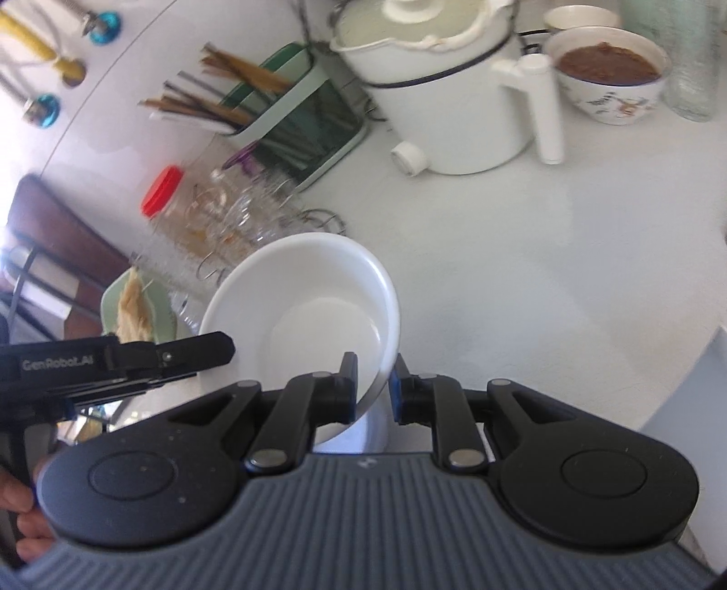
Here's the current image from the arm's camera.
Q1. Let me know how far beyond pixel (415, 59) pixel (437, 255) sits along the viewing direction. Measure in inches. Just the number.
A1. 4

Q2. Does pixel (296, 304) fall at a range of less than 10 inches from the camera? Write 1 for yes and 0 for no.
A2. 1

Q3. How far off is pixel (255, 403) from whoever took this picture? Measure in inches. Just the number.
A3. 3

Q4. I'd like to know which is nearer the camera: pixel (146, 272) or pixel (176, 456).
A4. pixel (176, 456)

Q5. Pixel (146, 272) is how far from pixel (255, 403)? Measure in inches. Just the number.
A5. 15

